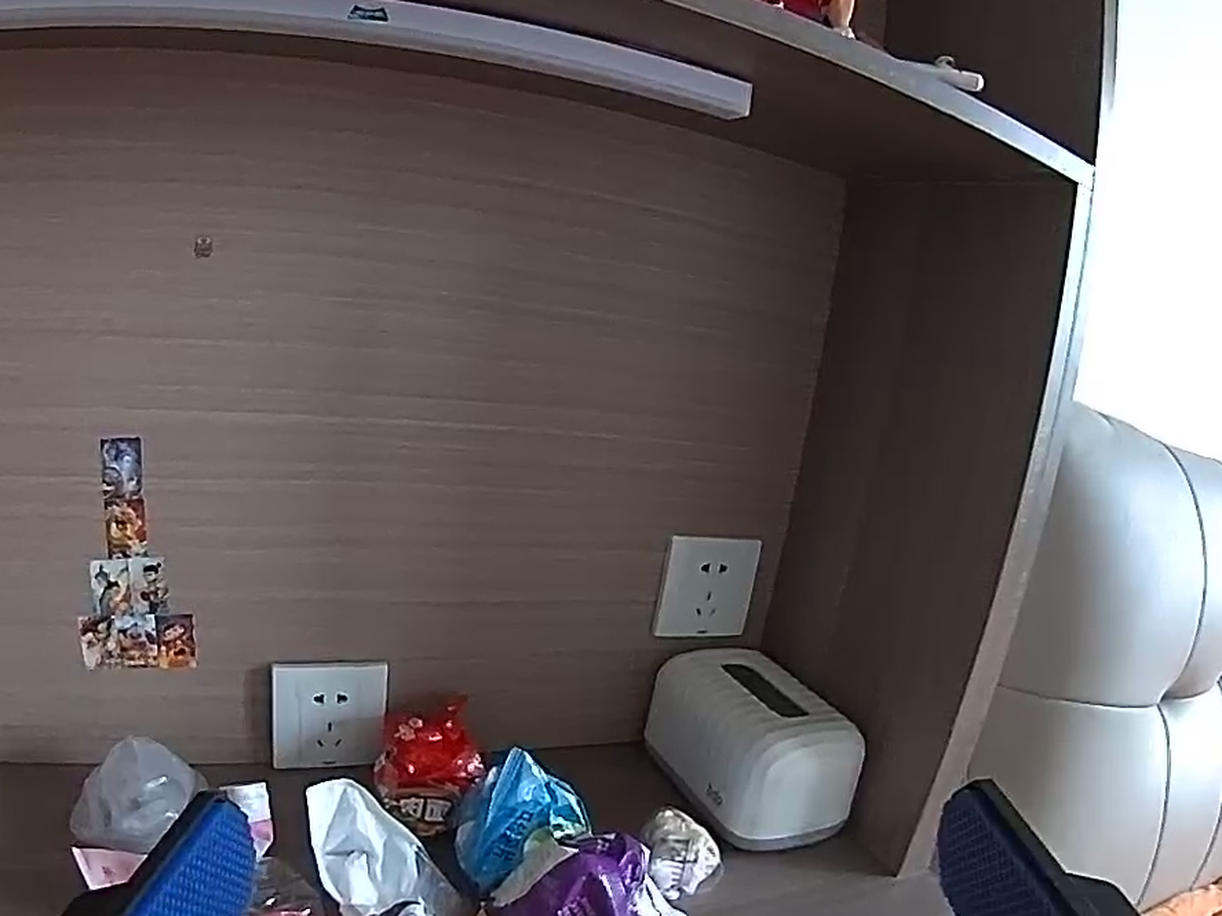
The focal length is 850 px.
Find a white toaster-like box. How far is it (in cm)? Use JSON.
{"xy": [752, 747], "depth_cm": 56.0}
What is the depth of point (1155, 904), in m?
0.81
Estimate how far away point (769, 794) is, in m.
0.56
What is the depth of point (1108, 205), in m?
0.42
